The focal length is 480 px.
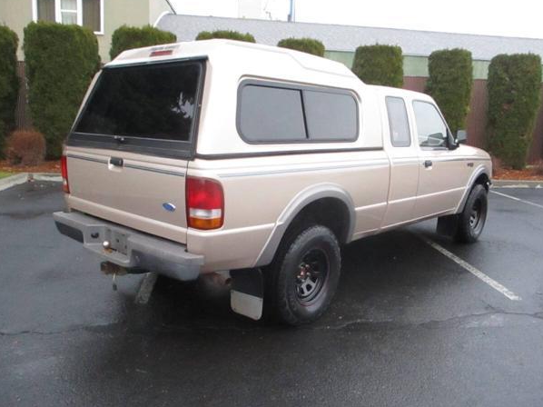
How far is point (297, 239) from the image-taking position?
3.78 metres

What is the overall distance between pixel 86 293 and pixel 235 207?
2.16 meters

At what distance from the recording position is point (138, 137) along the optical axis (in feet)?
11.7

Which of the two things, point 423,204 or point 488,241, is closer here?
point 423,204

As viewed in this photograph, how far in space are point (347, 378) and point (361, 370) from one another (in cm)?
16

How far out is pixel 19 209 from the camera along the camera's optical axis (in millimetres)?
7593

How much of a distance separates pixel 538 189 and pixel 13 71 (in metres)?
13.4

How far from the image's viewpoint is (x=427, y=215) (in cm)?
548

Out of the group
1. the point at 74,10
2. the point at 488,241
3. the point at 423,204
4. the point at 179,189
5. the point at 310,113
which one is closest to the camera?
the point at 179,189

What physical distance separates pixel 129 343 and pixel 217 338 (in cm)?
67

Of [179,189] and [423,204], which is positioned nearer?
[179,189]

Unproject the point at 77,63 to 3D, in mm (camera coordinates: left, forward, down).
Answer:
(4708, 11654, -3406)

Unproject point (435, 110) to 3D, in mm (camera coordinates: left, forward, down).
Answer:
(-1991, 5829, -1131)

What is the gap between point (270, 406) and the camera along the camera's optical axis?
2972 mm

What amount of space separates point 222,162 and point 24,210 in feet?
18.7

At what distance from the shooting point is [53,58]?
1147 centimetres

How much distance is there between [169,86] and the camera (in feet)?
11.5

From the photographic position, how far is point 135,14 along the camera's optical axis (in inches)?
697

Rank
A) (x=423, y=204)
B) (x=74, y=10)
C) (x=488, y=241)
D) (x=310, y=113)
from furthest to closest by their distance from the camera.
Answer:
(x=74, y=10) → (x=488, y=241) → (x=423, y=204) → (x=310, y=113)

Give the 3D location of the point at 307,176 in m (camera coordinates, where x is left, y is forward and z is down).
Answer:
(-0.28, 3.69, -0.21)

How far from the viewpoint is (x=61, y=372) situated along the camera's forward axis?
3.24 meters

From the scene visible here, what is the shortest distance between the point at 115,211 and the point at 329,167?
67.4 inches

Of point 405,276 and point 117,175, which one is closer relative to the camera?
point 117,175
